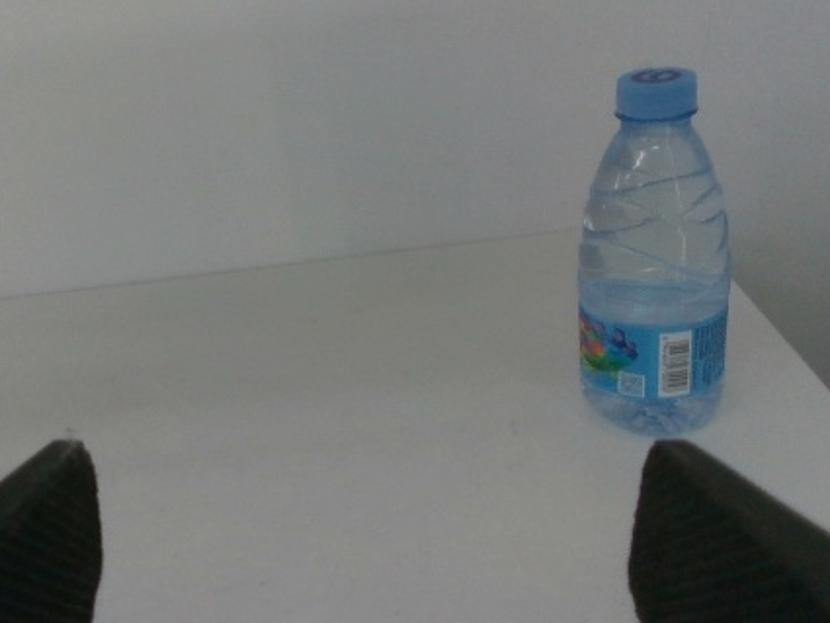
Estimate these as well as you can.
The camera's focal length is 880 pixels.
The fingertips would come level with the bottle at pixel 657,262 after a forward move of 25.7 cm.
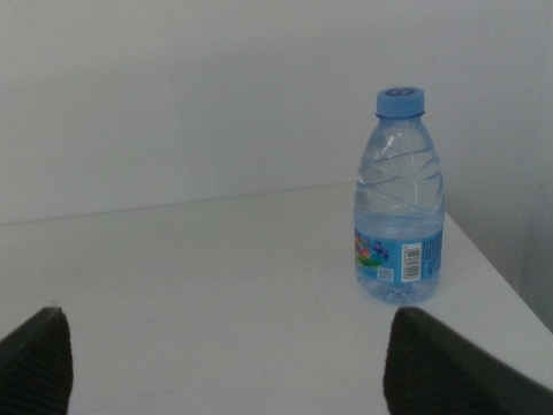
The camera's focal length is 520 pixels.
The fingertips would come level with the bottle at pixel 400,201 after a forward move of 25.6 cm.
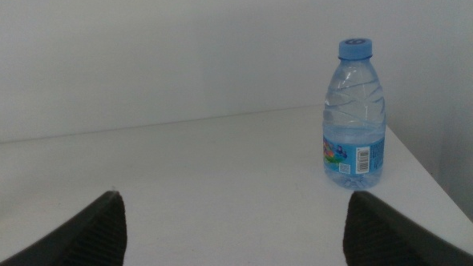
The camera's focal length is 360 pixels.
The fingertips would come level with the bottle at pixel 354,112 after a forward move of 25.7 cm.
